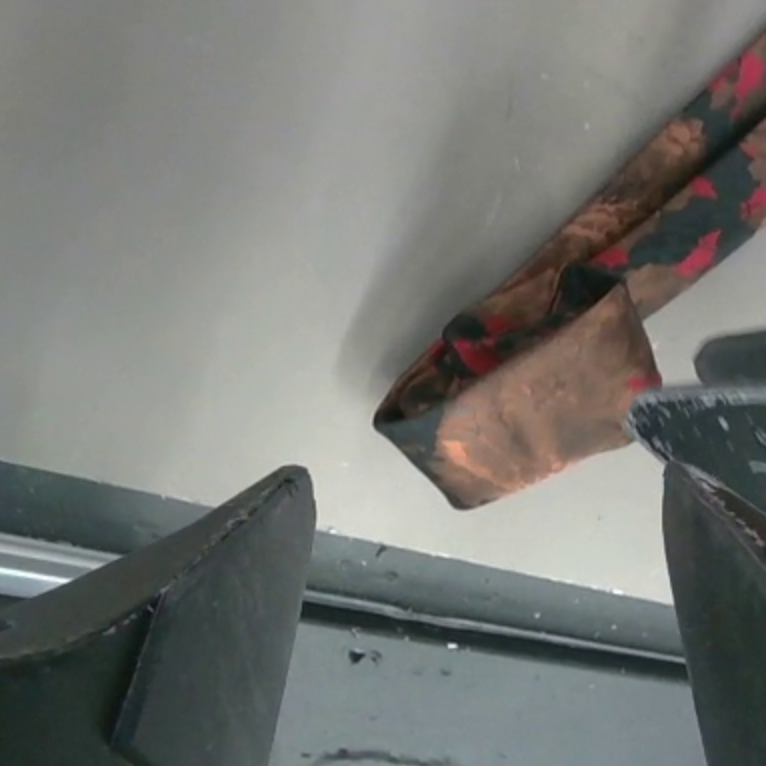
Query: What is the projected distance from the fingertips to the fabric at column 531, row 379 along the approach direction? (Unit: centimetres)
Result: 6.4
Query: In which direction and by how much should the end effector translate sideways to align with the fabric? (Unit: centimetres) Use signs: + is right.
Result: +1.3
